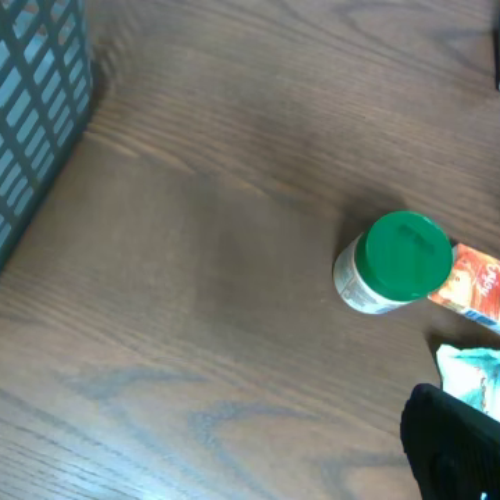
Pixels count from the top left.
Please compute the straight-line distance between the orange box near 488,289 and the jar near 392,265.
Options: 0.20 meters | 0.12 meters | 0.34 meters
0.12 meters

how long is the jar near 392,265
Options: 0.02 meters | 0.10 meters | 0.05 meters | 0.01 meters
0.10 meters

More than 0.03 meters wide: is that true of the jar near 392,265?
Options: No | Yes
Yes

